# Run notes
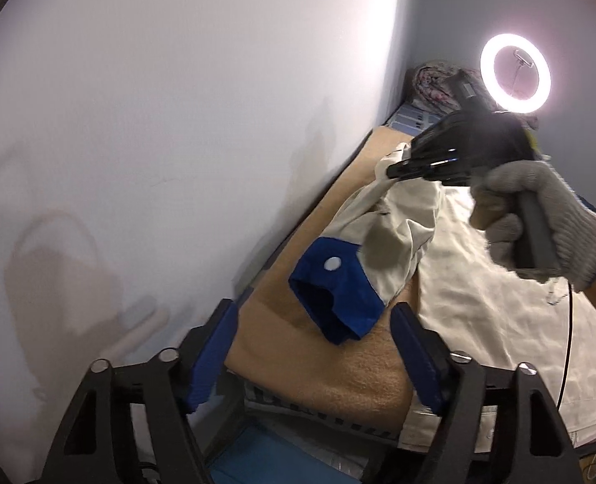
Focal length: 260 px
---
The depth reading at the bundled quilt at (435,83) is ninety-two centimetres.
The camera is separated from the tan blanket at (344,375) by twenty-two centimetres.
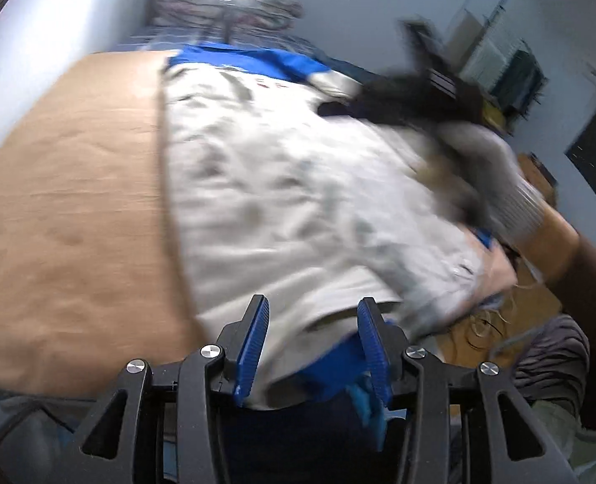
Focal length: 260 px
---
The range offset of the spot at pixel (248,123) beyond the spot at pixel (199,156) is seven centimetres.
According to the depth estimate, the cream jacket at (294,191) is thirty centimetres from the camera.
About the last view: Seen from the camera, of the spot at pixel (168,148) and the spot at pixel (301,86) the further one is the spot at pixel (301,86).
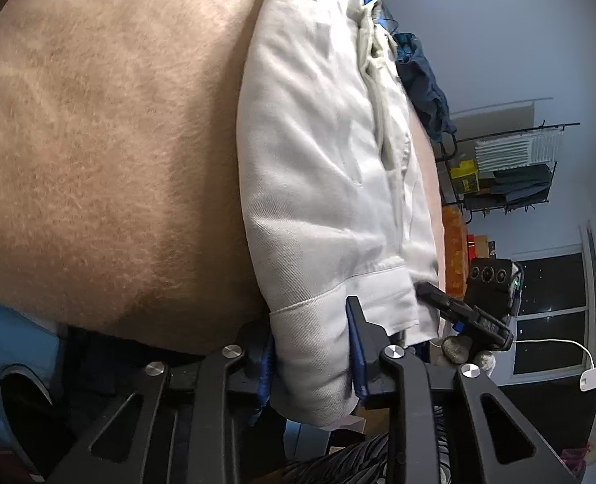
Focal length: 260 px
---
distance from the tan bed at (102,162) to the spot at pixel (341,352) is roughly eleven centimetres
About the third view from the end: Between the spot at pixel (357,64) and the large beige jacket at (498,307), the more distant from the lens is the spot at pixel (357,64).
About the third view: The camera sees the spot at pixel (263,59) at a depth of eleven centimetres.
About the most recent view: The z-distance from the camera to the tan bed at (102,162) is seven centimetres.
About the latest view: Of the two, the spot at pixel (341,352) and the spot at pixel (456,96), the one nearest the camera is the spot at pixel (341,352).
